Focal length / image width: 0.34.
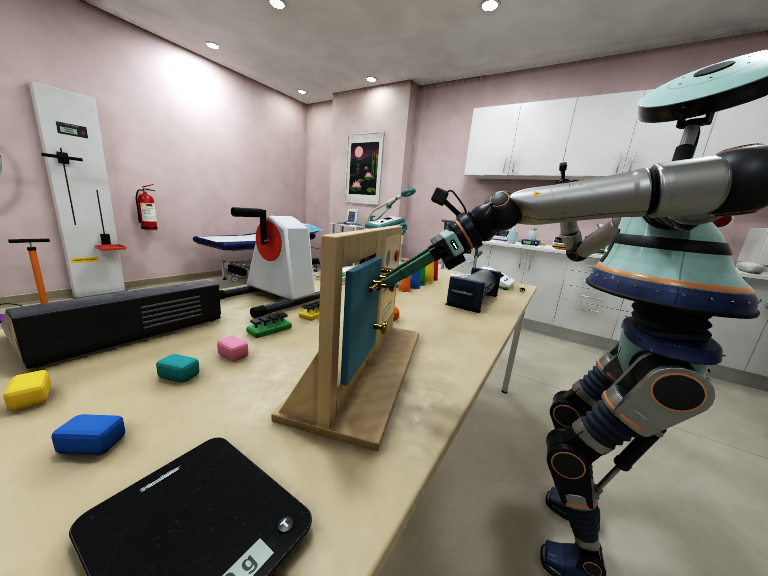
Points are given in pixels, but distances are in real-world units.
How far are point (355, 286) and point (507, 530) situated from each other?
1243 mm

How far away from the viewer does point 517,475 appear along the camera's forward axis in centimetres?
134.4

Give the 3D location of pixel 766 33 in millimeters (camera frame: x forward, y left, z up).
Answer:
(2282, -3034, 2019)

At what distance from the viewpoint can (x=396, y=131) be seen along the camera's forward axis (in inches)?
152.69

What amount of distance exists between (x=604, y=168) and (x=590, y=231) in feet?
2.208

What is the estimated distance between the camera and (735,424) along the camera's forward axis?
1852mm

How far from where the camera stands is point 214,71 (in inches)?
143.42

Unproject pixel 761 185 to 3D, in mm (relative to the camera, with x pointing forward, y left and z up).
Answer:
(341, -447, 121)

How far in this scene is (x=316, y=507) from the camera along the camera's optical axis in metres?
0.376

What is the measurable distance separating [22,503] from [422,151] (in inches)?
169.10

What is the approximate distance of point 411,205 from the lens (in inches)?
164.49

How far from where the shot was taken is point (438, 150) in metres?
3.829

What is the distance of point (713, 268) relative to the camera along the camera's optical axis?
67.0 cm

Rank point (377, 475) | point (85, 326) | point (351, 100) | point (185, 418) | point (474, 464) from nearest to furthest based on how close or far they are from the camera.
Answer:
point (377, 475) → point (185, 418) → point (85, 326) → point (474, 464) → point (351, 100)

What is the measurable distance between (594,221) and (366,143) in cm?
304.6

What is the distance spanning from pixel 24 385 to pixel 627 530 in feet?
6.179

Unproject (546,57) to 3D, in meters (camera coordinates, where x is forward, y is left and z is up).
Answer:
(2.910, -1.644, 2.332)

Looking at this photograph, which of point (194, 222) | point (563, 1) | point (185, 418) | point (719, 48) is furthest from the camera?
point (194, 222)

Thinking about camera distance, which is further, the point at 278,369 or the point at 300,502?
the point at 278,369

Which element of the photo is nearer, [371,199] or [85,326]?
[85,326]

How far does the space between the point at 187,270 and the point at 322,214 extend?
226.7 centimetres

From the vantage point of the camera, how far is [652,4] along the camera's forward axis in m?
2.120

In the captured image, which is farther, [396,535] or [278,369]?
[278,369]
